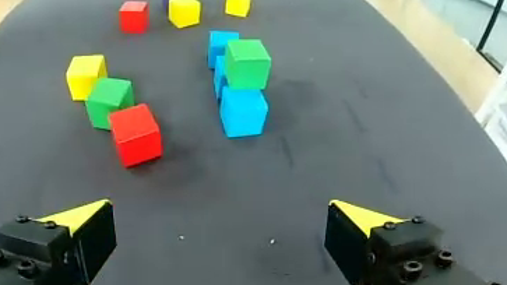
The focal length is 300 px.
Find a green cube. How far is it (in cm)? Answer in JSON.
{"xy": [247, 62], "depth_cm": 21.9}
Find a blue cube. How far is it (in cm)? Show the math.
Location: (242, 111)
Opposite edges: (244, 91), (244, 136)
Size in pixels = 136 - 91 = 45 px
Real size ≈ 3.6 cm
Distance from the camera = focal length * real size / size in pixels = 300 * 3.6 / 45 = 24.0 cm
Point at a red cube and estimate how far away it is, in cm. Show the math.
Location: (133, 125)
Opposite edges: (128, 107), (144, 161)
Size in pixels = sqrt((144 - 128)^2 + (161 - 107)^2) = 56 px
Real size ≈ 4.0 cm
Distance from the camera = focal length * real size / size in pixels = 300 * 4.0 / 56 = 21.4 cm
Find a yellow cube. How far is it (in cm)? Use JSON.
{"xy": [87, 69], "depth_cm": 23.7}
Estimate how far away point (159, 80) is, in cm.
28.3
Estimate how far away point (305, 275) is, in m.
0.155
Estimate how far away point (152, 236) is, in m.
0.166
